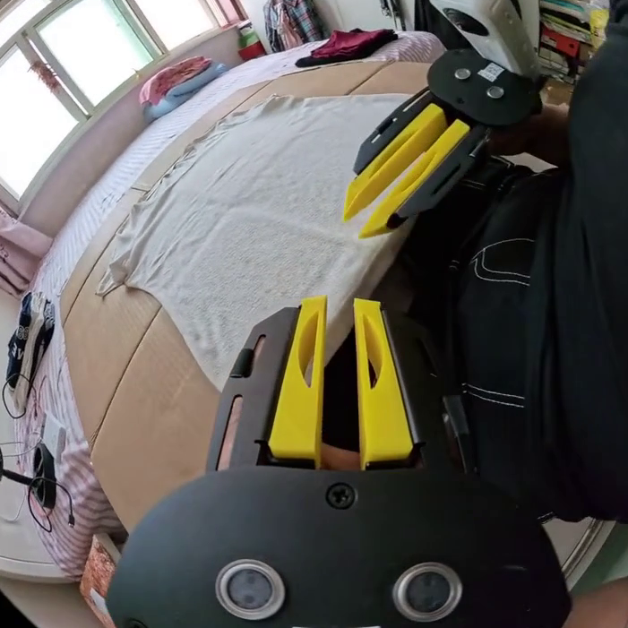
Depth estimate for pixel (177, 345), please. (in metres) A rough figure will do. 0.36 m
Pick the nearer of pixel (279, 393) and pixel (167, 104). pixel (279, 393)
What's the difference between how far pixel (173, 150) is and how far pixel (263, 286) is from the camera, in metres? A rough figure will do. 0.52 m
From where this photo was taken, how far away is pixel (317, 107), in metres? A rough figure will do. 0.52 m
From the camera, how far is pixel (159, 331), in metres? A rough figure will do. 0.39 m
